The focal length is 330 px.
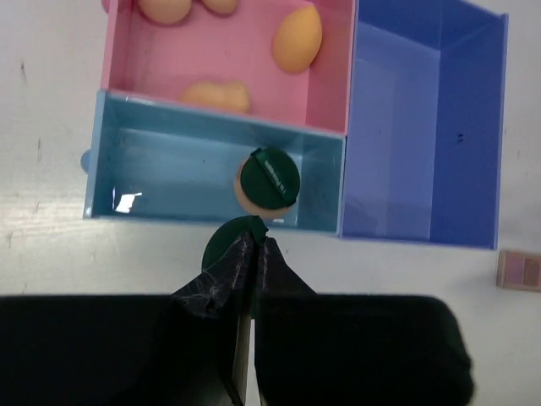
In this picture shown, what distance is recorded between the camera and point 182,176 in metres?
0.27

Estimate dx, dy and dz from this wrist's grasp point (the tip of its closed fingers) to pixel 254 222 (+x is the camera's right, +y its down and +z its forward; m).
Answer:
(-0.001, -0.009, 0.000)

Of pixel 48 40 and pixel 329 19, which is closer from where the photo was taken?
pixel 48 40

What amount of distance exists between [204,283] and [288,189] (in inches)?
7.59

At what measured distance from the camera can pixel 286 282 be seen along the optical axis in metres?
0.09

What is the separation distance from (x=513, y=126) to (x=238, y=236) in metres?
0.44

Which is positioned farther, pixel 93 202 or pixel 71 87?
pixel 71 87

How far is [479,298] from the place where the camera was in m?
0.40

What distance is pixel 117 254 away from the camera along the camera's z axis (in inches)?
10.13

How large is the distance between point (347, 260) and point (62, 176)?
10.15 inches

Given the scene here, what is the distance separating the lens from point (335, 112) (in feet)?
0.86

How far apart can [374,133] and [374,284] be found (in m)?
0.16

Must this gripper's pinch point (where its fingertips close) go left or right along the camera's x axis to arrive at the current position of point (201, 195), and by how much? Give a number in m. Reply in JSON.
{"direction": "left", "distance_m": 0.051}

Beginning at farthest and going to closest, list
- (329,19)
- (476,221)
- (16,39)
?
(476,221) > (329,19) > (16,39)

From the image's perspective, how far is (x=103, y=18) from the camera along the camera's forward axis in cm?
25.6

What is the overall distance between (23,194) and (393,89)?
34.9cm

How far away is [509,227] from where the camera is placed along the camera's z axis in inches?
16.39

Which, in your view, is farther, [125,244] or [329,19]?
[329,19]

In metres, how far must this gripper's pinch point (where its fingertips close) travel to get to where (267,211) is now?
0.13

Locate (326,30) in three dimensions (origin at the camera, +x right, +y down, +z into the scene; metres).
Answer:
(0.049, -0.153, 0.288)

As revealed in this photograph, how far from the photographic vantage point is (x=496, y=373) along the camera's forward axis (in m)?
0.40

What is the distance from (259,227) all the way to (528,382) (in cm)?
48.6

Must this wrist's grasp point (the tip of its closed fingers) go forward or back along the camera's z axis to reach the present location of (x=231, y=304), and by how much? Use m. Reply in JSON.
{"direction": "back", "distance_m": 0.074}

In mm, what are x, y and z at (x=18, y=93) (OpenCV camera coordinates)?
(-181, -81, 236)

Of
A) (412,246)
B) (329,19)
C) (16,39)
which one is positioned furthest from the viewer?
(412,246)

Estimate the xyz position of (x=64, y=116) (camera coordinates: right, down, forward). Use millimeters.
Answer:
(-154, -67, 246)

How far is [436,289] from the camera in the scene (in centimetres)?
37.2
